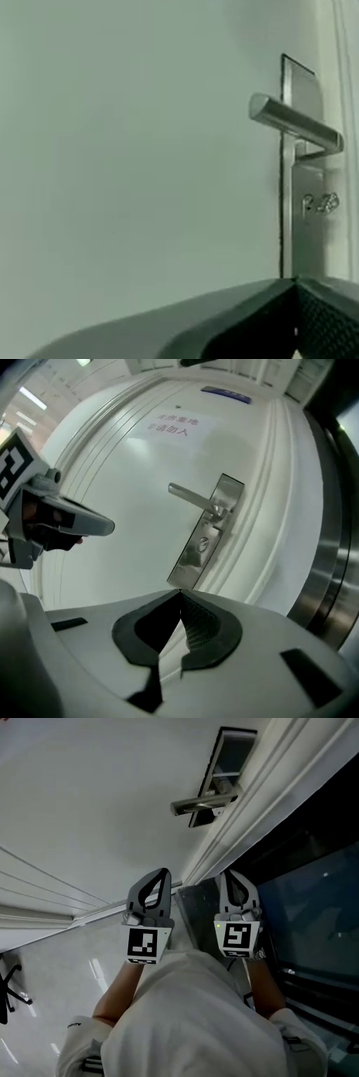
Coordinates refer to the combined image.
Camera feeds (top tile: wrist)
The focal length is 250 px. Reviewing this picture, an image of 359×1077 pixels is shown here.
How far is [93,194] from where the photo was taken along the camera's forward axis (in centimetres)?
18.9

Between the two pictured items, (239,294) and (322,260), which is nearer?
(239,294)

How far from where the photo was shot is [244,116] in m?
0.247

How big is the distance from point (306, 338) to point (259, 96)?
0.160 meters

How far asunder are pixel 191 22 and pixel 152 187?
167 millimetres

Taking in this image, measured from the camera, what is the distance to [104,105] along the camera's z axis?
19.7 cm

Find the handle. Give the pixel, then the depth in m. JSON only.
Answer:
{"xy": [297, 125], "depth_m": 0.186}

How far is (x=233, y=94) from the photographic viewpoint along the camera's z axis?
0.244m

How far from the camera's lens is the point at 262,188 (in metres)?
0.245

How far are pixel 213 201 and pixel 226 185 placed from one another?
21 mm

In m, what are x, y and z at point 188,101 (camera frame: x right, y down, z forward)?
(0.006, -0.070, 0.224)

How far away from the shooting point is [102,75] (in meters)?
0.198

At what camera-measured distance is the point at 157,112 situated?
0.213m

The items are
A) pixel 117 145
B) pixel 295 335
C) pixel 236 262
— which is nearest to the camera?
pixel 295 335

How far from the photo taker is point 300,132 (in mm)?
192

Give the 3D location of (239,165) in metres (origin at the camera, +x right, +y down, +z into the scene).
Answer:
(0.056, -0.013, 0.238)

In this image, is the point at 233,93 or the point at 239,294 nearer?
the point at 239,294

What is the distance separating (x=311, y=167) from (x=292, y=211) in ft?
0.212
